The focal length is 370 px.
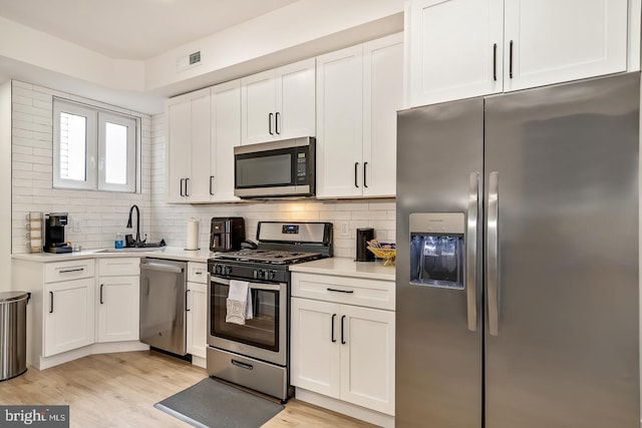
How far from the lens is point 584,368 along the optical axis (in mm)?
1533

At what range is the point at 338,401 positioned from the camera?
92.5 inches

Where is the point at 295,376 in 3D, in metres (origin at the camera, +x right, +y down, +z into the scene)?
(-0.17, 1.08, 2.44)

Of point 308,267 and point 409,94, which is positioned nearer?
point 409,94

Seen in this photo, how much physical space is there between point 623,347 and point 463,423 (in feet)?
2.52

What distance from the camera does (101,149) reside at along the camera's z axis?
3898 mm

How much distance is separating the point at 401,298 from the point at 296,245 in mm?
1350

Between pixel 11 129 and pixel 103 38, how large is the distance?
3.76ft

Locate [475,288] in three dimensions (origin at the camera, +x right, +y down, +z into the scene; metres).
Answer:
(0.73, 0.35, 1.72)

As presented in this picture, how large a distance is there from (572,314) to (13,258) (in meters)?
4.05

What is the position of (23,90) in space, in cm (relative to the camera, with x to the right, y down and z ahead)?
(-266, -111, 328)

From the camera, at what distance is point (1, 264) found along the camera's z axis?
3.28m

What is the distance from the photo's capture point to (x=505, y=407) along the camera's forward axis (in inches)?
66.2

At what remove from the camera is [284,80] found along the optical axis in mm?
2920

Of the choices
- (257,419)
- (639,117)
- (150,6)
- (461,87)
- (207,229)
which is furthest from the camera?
(207,229)

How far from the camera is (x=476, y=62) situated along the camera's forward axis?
1853mm

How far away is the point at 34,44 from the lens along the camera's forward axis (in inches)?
116

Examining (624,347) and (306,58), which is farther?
(306,58)

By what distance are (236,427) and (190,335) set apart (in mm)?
1074

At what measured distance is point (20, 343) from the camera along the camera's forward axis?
287 cm

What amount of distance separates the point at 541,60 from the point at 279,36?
1778mm

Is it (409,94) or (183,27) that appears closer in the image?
(409,94)

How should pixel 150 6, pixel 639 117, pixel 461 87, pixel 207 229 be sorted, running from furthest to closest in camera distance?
1. pixel 207 229
2. pixel 150 6
3. pixel 461 87
4. pixel 639 117
